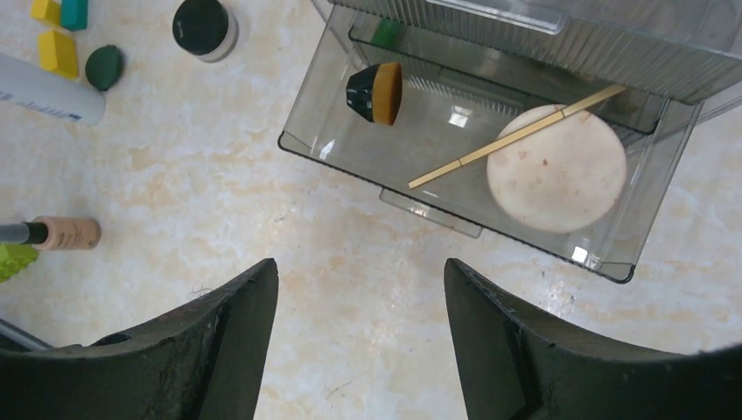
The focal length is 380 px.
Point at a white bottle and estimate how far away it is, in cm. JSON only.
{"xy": [39, 91], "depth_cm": 37.9}
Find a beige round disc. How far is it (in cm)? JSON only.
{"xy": [557, 172], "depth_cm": 25.5}
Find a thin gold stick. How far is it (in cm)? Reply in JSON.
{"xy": [606, 95], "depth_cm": 24.4}
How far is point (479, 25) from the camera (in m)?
0.203
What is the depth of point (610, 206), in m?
0.247
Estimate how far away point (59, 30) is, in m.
0.470
